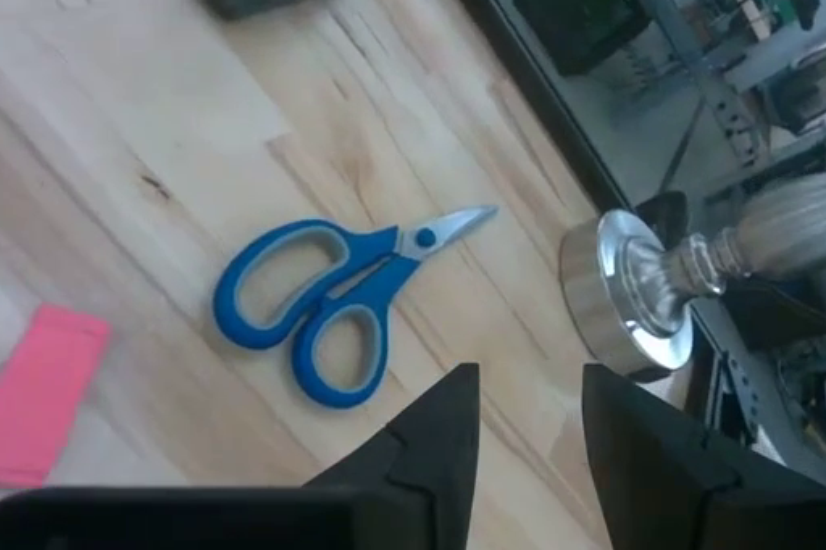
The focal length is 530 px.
In the photo, does the scissors at column 392, row 249 appear to the left of the hand?

yes

In the photo, does the small pink eraser at column 16, row 439 appear to the left of the hand?

yes

how far is the small pink eraser at column 16, row 439 off the gripper line vertically in the hand cam
(Unit: centimetres) Roughly is fine. Reply in plain English.

That's 3 centimeters down, gripper frame.

Determine the axial distance between the fingertips and the scissors at column 392, row 249. (Unit: centimetres) Roughly is fine. Reply in plain English.

About 15 centimeters along the axis.

